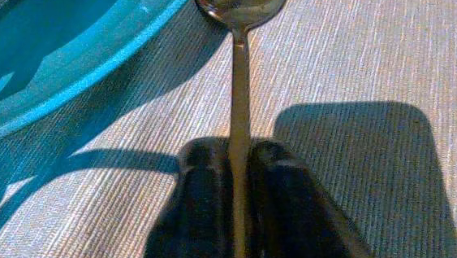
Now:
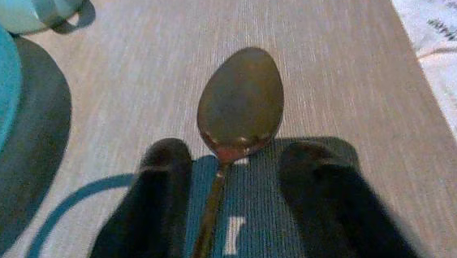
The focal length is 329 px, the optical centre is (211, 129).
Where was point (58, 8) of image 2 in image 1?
out of view
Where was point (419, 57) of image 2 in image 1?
out of view
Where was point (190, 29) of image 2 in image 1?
out of view
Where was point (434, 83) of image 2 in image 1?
out of view
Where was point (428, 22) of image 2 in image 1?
out of view
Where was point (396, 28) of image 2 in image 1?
out of view
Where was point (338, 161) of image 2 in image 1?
on the gripper
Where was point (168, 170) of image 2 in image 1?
on the gripper
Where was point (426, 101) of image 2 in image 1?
out of view
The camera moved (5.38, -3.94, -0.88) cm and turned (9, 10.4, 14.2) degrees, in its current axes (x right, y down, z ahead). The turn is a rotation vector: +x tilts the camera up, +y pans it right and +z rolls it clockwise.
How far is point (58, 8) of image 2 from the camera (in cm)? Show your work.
In image 1: out of view, so can't triangulate
Depth by eye ≈ 20.7 cm
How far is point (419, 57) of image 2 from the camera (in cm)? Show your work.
In image 1: out of view, so can't triangulate
Depth by eye ≈ 17.1 cm
